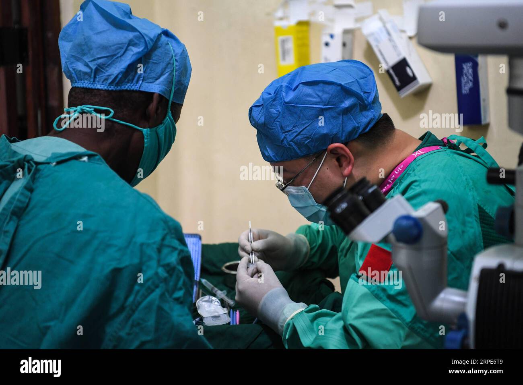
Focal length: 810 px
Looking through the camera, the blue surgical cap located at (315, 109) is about 151 centimeters away.
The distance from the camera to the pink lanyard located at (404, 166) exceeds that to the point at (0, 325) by 27 centimeters.
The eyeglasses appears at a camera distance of 163 centimeters.
